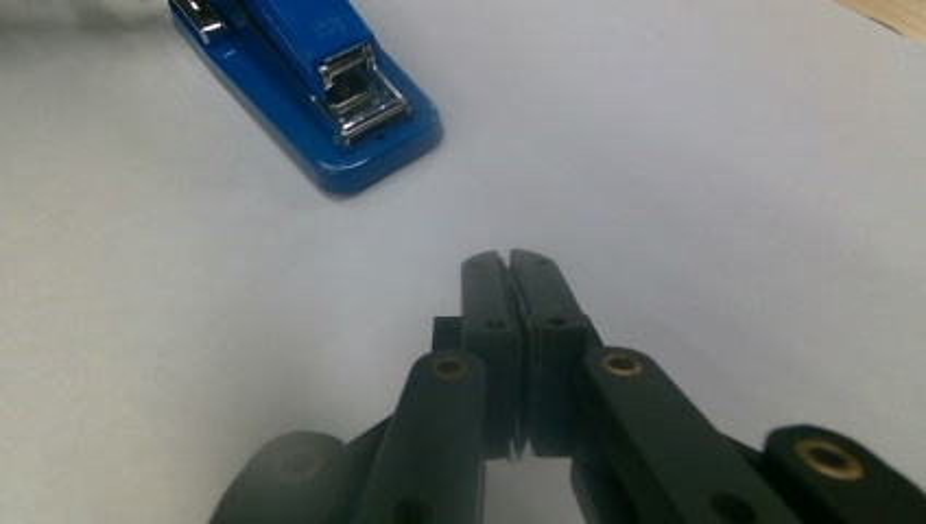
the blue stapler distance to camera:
5.6in
